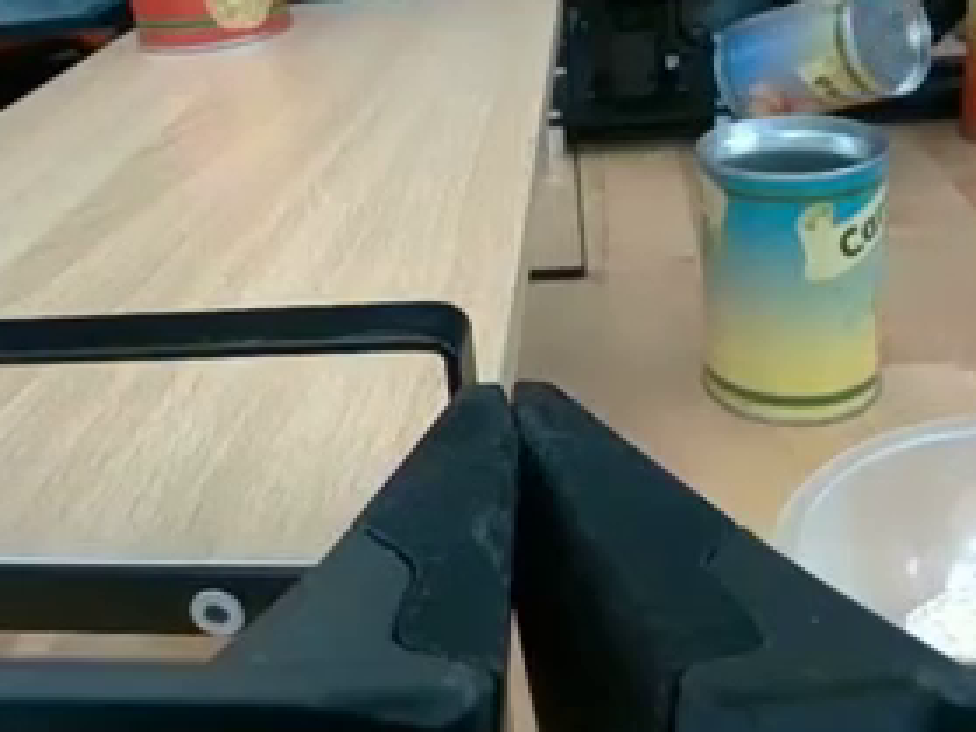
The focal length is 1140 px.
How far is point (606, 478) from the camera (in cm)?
8.3
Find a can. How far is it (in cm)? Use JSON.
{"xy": [792, 183], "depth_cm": 38.8}
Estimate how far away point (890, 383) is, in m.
0.44
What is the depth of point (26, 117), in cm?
39.4
